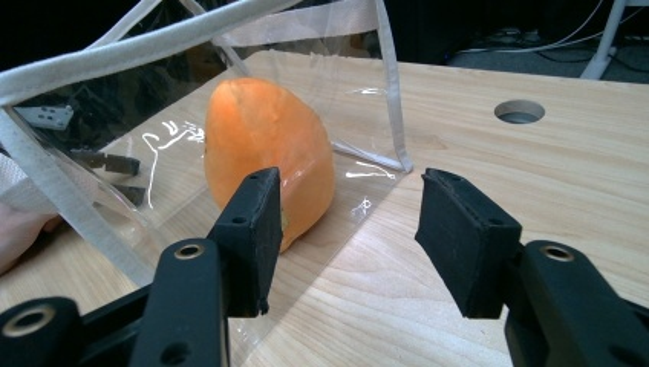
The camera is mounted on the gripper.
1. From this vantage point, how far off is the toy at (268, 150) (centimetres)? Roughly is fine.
24
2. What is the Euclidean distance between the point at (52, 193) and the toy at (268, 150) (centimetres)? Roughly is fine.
13
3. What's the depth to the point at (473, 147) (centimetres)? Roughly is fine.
34
